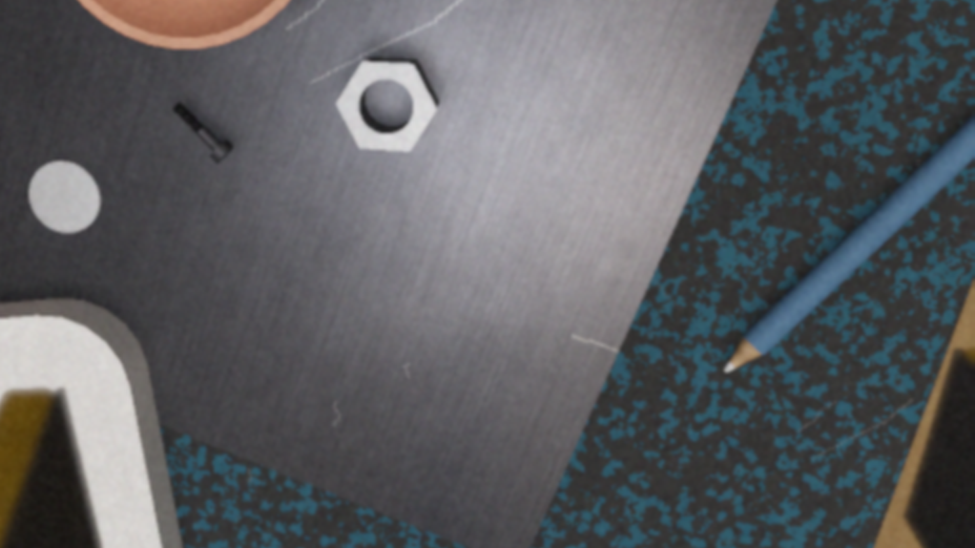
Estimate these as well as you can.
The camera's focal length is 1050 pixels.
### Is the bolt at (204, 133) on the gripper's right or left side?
left

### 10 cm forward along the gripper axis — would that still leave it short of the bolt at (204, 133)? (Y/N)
Y

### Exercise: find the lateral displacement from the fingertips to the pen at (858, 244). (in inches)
right: 5.2 in

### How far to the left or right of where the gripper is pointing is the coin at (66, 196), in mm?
left: 108 mm

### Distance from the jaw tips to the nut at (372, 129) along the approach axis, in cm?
21.2 cm

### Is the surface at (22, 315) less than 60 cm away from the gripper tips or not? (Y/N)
Y

